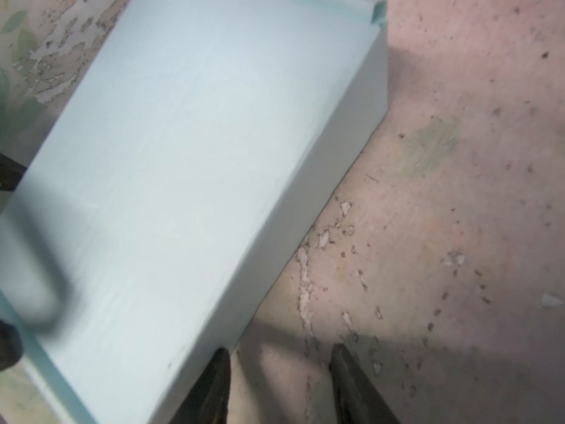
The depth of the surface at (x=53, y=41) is 0.176m.
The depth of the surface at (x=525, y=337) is 0.086m.
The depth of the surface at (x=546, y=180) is 0.095m.
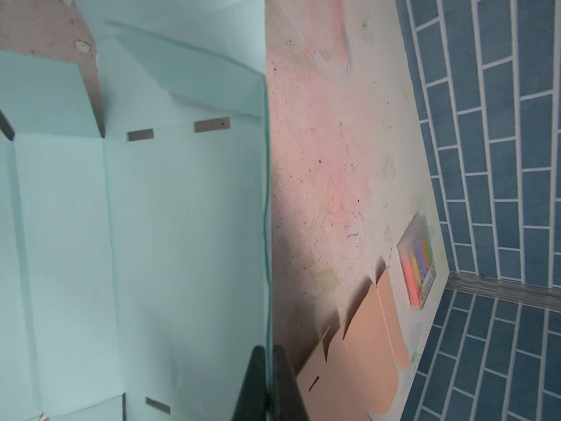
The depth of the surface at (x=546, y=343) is 0.534m.
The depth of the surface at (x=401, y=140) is 0.452m.
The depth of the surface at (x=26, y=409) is 0.117m.
